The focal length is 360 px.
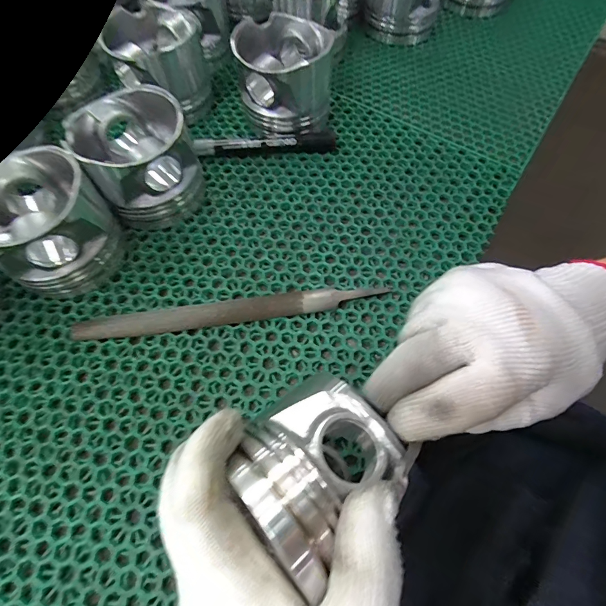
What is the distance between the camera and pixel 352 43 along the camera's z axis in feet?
1.43

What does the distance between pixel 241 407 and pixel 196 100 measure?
0.32 metres

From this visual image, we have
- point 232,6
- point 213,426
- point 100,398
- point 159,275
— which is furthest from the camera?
point 232,6

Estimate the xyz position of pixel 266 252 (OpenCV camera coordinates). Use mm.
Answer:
(-31, -43, 308)

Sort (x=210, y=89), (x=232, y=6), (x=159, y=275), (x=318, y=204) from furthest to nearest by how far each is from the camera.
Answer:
1. (x=232, y=6)
2. (x=210, y=89)
3. (x=318, y=204)
4. (x=159, y=275)

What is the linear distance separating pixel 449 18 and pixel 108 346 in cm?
55.0

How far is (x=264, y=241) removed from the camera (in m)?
0.31

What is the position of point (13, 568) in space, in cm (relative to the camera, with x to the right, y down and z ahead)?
(-16.8, 15.5, 21.2)

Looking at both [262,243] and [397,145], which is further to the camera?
[397,145]

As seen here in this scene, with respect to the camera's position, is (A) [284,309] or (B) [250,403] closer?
(B) [250,403]

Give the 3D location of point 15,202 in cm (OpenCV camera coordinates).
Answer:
(-21.6, -7.6, 27.3)

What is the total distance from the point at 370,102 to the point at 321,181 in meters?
0.13

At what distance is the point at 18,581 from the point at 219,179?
318 mm

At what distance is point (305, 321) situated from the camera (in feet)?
0.92

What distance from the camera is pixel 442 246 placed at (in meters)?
0.31

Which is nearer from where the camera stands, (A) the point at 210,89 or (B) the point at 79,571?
(B) the point at 79,571

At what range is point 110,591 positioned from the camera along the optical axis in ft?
0.68

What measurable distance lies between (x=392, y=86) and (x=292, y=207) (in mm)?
210

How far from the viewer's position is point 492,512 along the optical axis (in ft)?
0.89

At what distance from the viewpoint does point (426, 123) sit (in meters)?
0.38

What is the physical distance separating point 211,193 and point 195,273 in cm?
8.6

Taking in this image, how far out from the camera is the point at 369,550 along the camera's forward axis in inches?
5.21

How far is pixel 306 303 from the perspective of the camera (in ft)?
0.92
